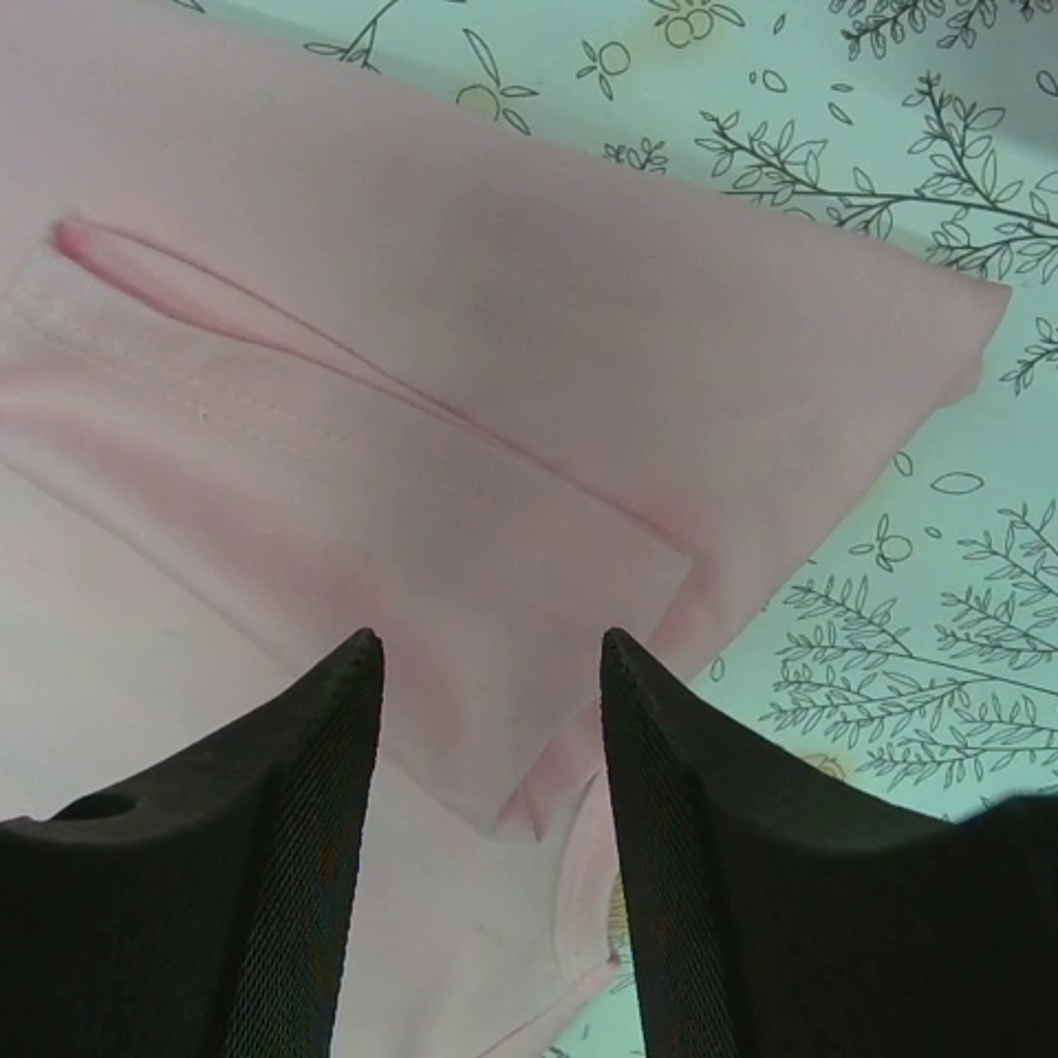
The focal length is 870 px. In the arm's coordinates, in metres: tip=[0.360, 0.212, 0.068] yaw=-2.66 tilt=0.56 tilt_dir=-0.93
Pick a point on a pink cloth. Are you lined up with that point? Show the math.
Pink cloth: pixel (600, 391)
Going straight down, the gripper lands at: (515, 546)
Offset right in the picture ~ 0.018 m
Offset up in the picture ~ 0.037 m
Picture right, in the arm's axes = (cos(yaw), sin(yaw)) = (cos(-2.66), sin(-2.66)) = (-0.886, -0.463)
Picture up, in the arm's axes = (-sin(yaw), cos(yaw)) = (0.463, -0.886)
Move = offset right * picture right + offset up * picture up = 0.018 * (-0.886, -0.463) + 0.037 * (0.463, -0.886) = (0.001, -0.041) m
Target = tip + move = (0.360, 0.212) + (0.001, -0.041) = (0.361, 0.171) m
Distance to move = sqrt(0.001**2 + (-0.041)**2) = 0.041 m
Lined up (within 0.02 m)? 0.041 >= 0.02, so no
